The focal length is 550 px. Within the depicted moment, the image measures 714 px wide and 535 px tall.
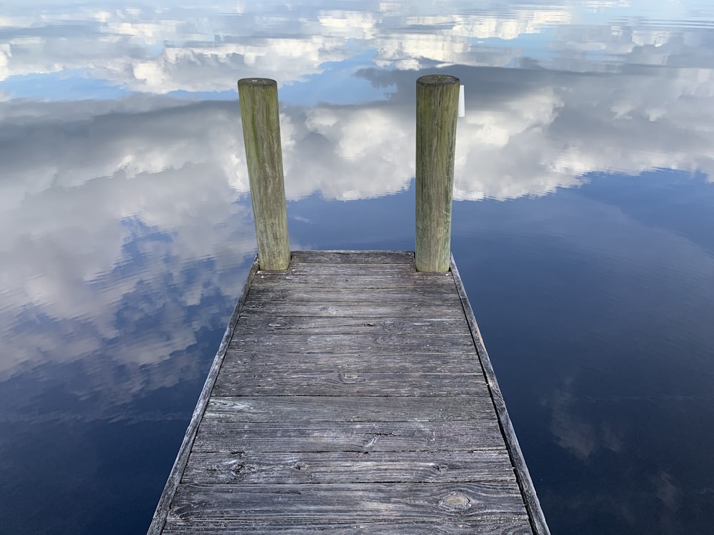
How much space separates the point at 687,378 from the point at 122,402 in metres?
6.00

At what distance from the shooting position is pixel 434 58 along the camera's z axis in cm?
2086

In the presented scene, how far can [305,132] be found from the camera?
13586 millimetres

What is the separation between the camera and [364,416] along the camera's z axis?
3178 mm

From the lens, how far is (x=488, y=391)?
338cm

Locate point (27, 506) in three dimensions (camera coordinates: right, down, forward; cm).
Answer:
(-271, 197, 451)

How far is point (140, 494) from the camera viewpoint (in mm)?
4770

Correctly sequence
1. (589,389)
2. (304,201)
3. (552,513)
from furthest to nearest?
(304,201) → (589,389) → (552,513)

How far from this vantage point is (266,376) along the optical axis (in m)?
3.54

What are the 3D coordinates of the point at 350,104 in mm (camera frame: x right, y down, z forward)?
(-194, -4657, 15656)

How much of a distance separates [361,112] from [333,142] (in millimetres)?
2349

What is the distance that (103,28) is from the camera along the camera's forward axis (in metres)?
34.9

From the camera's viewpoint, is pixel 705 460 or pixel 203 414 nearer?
pixel 203 414

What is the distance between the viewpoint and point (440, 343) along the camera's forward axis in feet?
12.6

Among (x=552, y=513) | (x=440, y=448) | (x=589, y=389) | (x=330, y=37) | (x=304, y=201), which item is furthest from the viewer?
(x=330, y=37)

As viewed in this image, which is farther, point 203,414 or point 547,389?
point 547,389

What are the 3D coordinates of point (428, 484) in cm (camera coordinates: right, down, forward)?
(36, 109, 275)

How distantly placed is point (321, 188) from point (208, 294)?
408 cm

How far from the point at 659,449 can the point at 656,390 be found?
824mm

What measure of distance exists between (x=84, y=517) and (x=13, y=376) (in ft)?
7.37

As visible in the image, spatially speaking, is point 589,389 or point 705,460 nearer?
point 705,460

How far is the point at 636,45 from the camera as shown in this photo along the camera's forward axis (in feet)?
84.4

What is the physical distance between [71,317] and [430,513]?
19.9 ft
